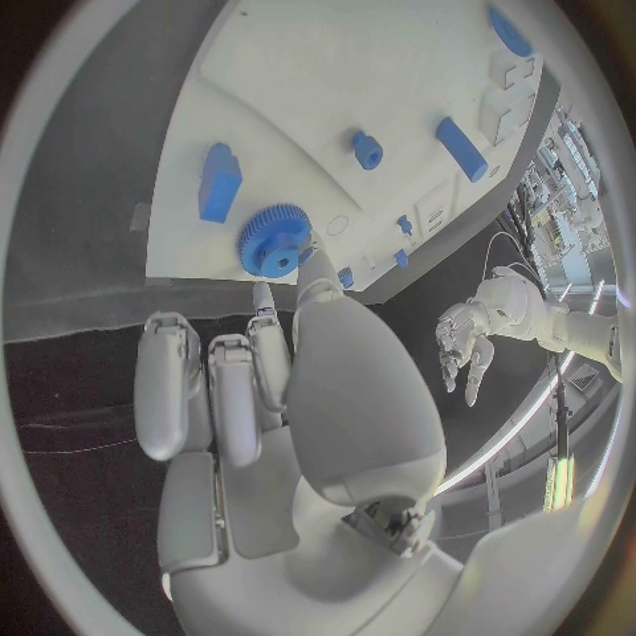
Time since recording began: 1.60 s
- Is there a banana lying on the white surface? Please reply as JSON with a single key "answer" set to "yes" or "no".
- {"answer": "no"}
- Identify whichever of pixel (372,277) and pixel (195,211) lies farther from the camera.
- pixel (372,277)
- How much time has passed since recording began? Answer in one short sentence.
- 1.60 s have passed since recording began.
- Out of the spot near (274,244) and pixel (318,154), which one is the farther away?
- the spot near (274,244)
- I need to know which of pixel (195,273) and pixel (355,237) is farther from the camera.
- pixel (355,237)
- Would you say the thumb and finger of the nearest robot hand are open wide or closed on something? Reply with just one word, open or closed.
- Closed
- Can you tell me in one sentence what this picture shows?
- A pale robot hand reaches to a toothed blue wheel at the edge of a white surface holding other blue parts, with a second robot hand visible to the right.
